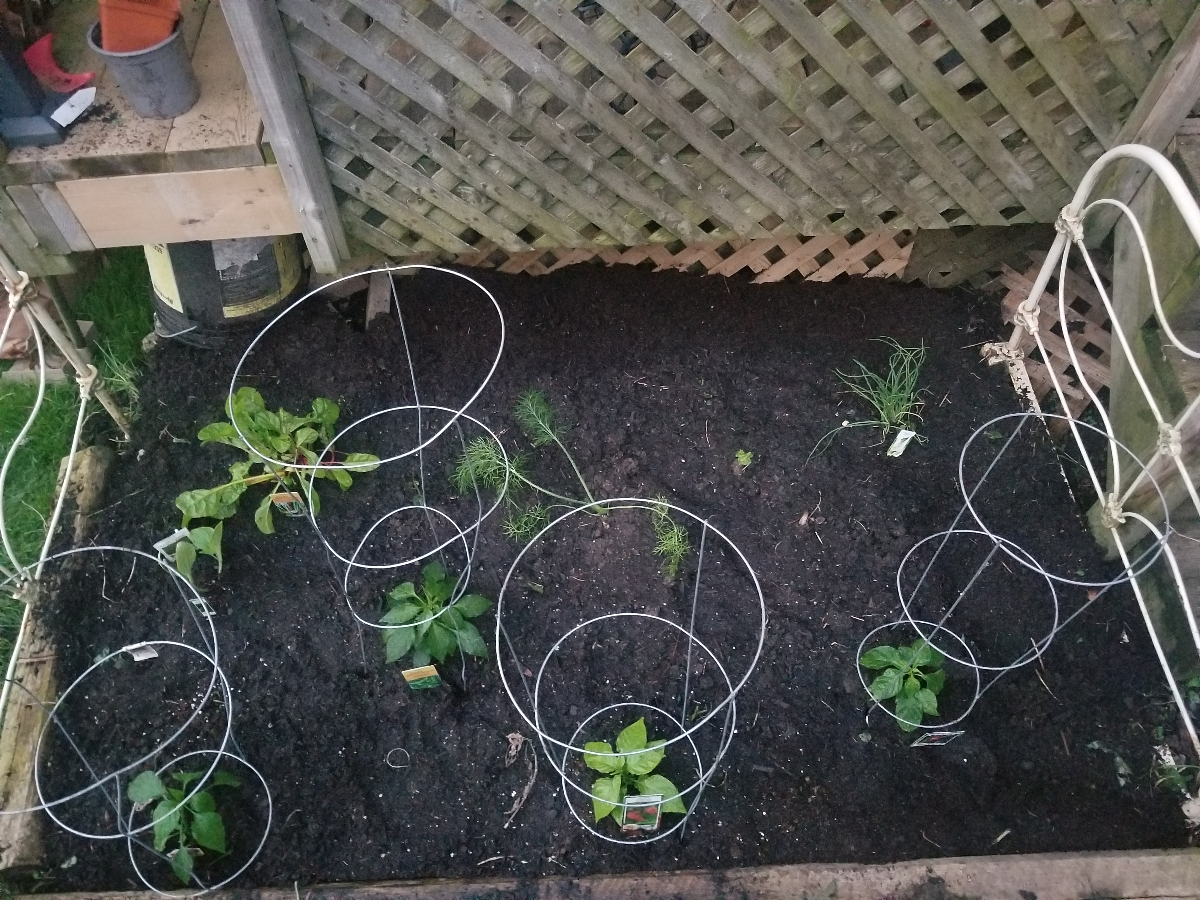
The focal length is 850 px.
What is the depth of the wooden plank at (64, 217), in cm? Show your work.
Edges: (43, 183), (84, 251)
Physical span ~ 22.0 cm
Apparent span = sqrt((84 - 43)**2 + (251 - 183)**2) = 79 px
Depth = focal length * physical span / apparent span = 850 * 22.0 / 79 = 236.7 cm
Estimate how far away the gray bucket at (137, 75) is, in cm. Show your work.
Edges: (88, 45), (186, 45)
Physical span ~ 24.6 cm
Apparent span = 186 - 88 = 98 px
Depth = focal length * physical span / apparent span = 850 * 24.6 / 98 = 213.4 cm
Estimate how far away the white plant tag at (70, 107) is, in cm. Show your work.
Edges: (56, 122), (95, 88)
Physical span ~ 13.7 cm
Apparent span = sqrt((95 - 56)**2 + (122 - 88)**2) = 52 px
Depth = focal length * physical span / apparent span = 850 * 13.7 / 52 = 223.9 cm
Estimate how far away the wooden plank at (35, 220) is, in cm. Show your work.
Edges: (18, 185), (60, 255)
Physical span ~ 22.6 cm
Apparent span = sqrt((60 - 18)**2 + (255 - 185)**2) = 82 px
Depth = focal length * physical span / apparent span = 850 * 22.6 / 82 = 234.3 cm
